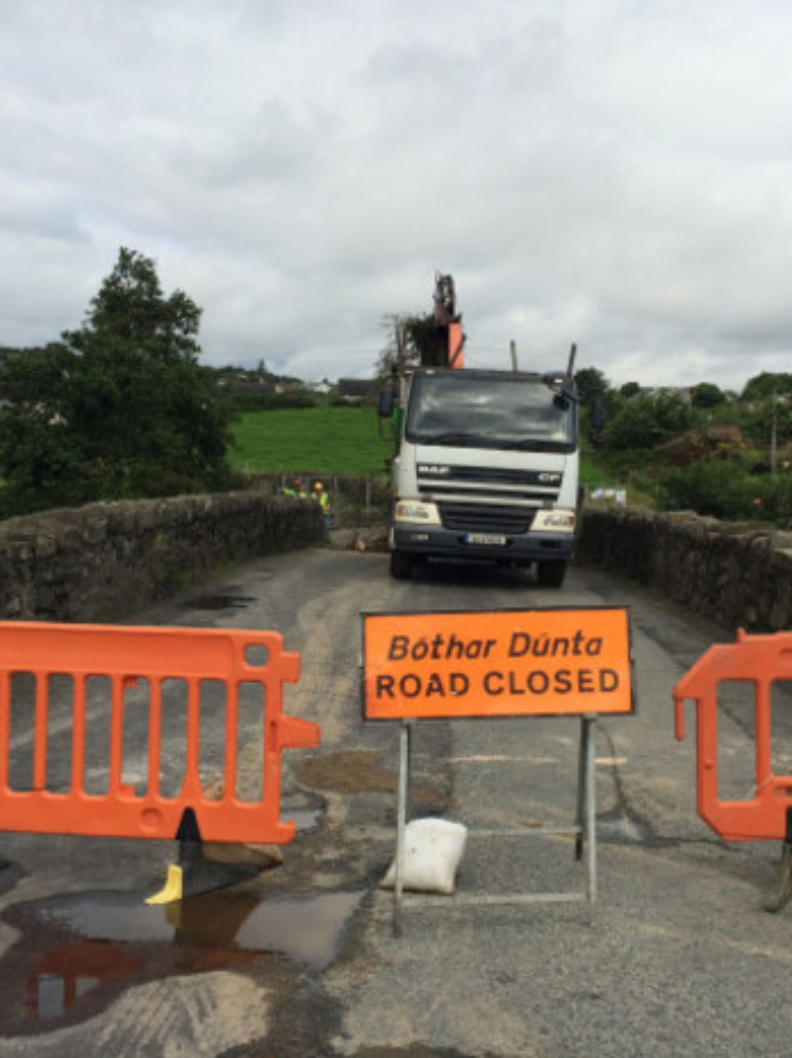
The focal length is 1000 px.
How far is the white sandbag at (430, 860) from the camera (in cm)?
389.0
